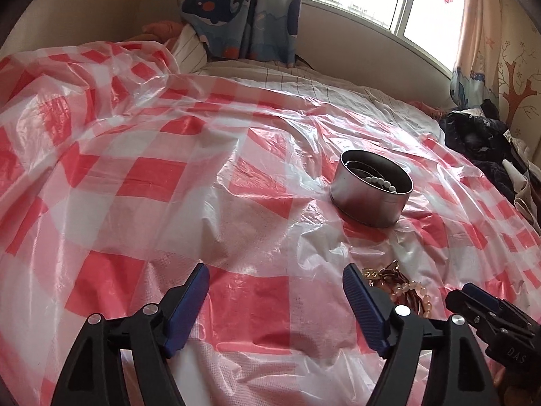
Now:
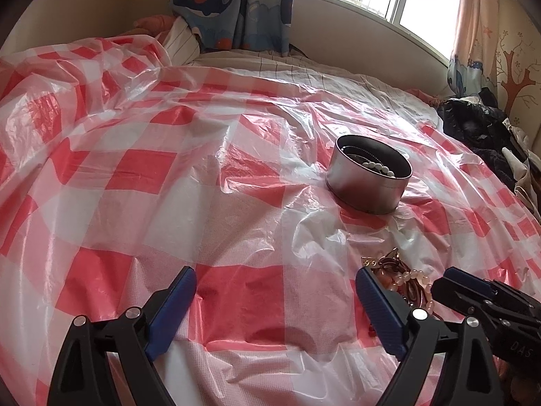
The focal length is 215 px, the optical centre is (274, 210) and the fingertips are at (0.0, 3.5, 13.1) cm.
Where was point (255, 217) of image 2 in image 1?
[263, 228]
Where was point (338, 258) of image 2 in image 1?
[341, 270]
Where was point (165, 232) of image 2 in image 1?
[176, 239]
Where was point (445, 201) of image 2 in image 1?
[444, 215]
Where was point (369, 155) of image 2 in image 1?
[372, 169]
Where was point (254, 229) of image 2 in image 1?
[262, 239]
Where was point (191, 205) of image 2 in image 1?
[202, 214]
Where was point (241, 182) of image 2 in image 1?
[250, 194]
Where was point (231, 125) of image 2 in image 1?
[240, 139]
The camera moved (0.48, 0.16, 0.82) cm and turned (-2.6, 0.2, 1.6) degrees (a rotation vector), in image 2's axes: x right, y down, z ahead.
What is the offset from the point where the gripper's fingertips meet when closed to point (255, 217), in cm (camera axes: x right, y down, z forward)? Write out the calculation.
In image 1: (263, 228)
Lens distortion: small
Corrected for the turn = (263, 228) rotated by (2.6, -0.2, -1.6) degrees = (263, 219)
Disparity in x = 263 − 255 = 8 px, too small to triangulate
Depth by eye ≈ 14.4 cm
Right of the camera = (x − centre x) × depth / focal length = (255 − 274) × 14.4 / 215 = -1.3 cm
Down from the camera = (y − centre y) × depth / focal length = (217 − 210) × 14.4 / 215 = 0.5 cm
Offset = (right, down, depth) − fingertips = (-1.3, 0.5, 14.4) − (0.0, 3.5, 13.1) = (-1.3, -3.0, 1.3) cm
Between the fingers? no
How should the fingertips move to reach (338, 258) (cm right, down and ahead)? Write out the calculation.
In image 1: (341, 270)
Lens distortion: small
Corrected for the turn = (341, 270) rotated by (2.6, -0.2, -1.6) degrees = (341, 258)
Disparity in x = 341 − 338 = 3 px, too small to triangulate
Depth by eye ≈ 14.8 cm
Right of the camera ≈ 4.7 cm
Down from the camera ≈ 3.5 cm
Offset = (right, down, depth) − fingertips = (4.7, 3.5, 14.8) − (0.0, 3.5, 13.1) = (4.7, 0.0, 1.7) cm
Between the fingers? no
